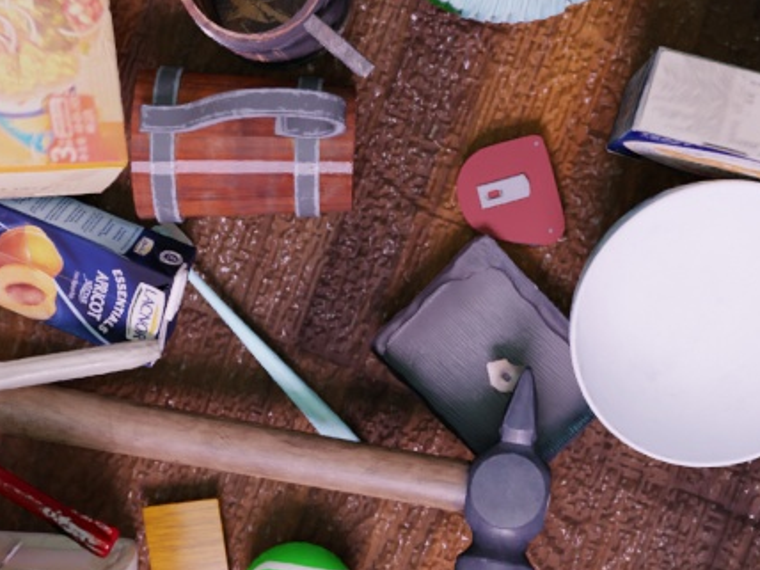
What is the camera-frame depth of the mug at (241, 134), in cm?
83.3
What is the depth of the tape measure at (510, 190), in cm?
86.3
